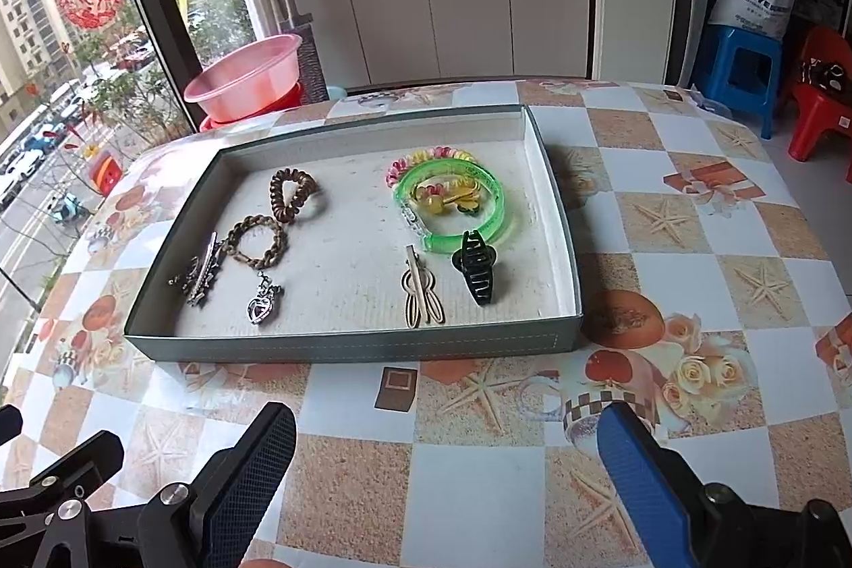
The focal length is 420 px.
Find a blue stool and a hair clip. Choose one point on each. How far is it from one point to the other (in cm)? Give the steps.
Blue stool: at (726, 74), depth ≈ 113.2 cm
Hair clip: at (475, 260), depth ≈ 23.7 cm
Offset in the image plane ≈ 133.3 cm
Depth offset = 113.2 - 23.7 = 89.5 cm
Straight-line distance = √(offset in the image plane² + depth offset²) = √(133.3² + 89.5²) = 160.6 cm
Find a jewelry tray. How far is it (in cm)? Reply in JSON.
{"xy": [341, 308], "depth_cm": 25.3}
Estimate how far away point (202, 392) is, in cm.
23.1
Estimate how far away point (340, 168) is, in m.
0.343
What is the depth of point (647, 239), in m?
0.264
